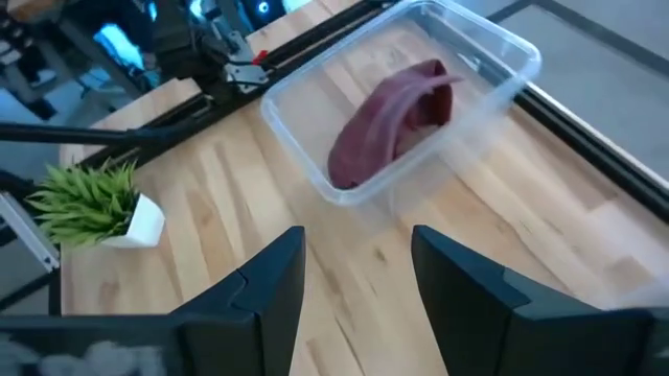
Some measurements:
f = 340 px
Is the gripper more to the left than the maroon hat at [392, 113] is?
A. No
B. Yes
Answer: B.
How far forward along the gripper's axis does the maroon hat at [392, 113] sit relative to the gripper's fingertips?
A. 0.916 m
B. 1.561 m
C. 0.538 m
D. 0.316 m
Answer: D.
